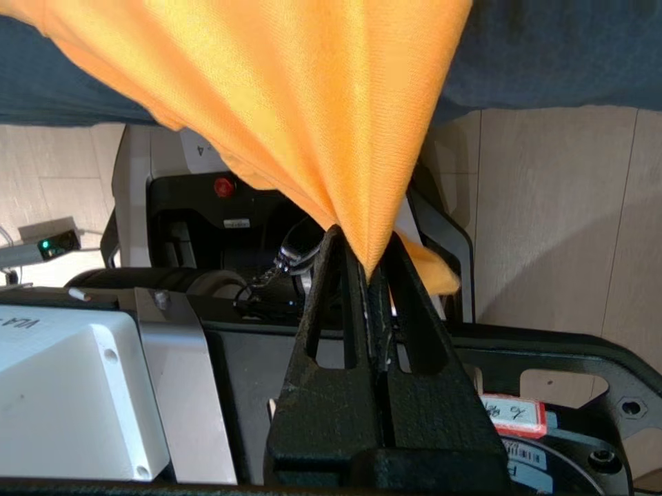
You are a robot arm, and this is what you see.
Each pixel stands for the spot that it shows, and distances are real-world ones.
Tell me the distance between the point at (x=527, y=37) and the point at (x=625, y=394).
15.3 cm.

Tell me the distance between the point at (x=258, y=253) and the point at (x=456, y=95).
46.8 cm.

Tell me the distance between the point at (x=88, y=421) and the point at (x=207, y=325).
11.7 cm.

What's farther from the viewpoint: the point at (x=456, y=95) or the point at (x=207, y=325)?
The point at (x=207, y=325).

Depth of the point at (x=88, y=421) minus depth of the point at (x=527, y=37)?
12.6 cm.

